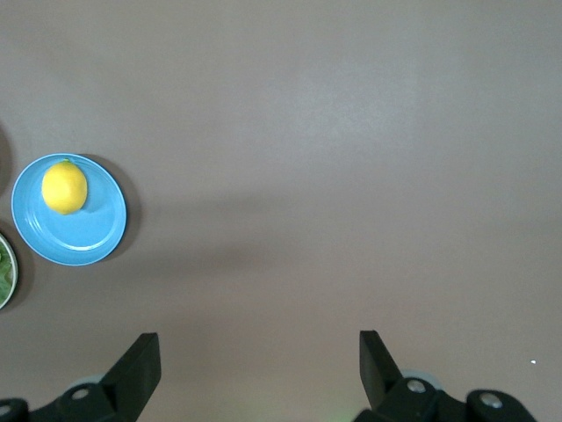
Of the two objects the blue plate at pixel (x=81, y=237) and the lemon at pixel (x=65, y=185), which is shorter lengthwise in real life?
the lemon
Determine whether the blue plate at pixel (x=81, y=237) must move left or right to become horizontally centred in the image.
right
